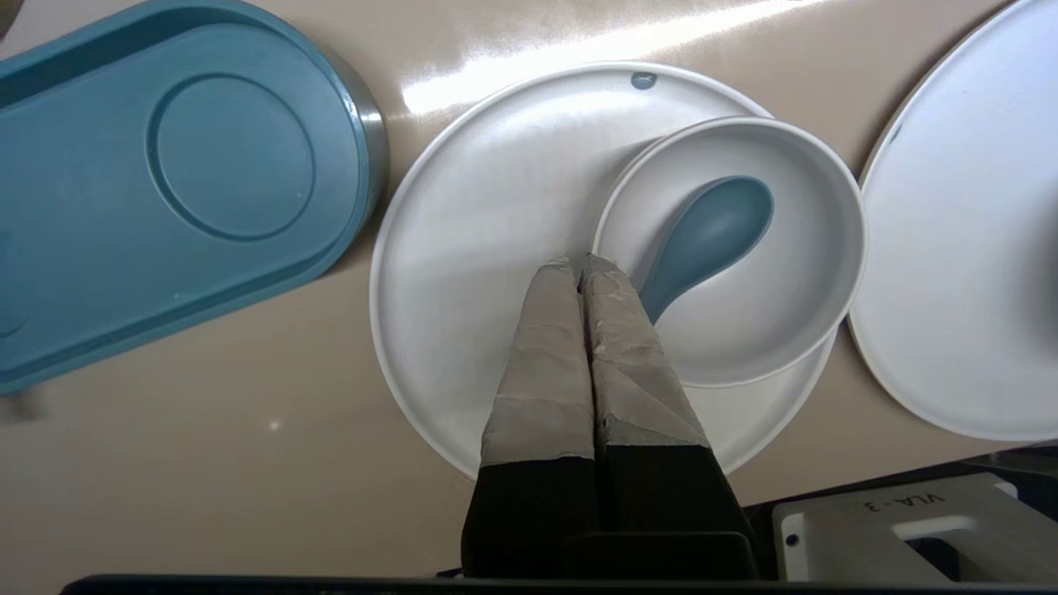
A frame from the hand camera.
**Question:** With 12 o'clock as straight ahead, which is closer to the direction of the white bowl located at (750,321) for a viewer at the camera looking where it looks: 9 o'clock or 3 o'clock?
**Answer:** 3 o'clock

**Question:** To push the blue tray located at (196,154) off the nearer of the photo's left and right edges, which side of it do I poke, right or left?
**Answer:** Right

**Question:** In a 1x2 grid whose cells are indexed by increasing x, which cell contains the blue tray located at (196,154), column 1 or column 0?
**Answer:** Column 0

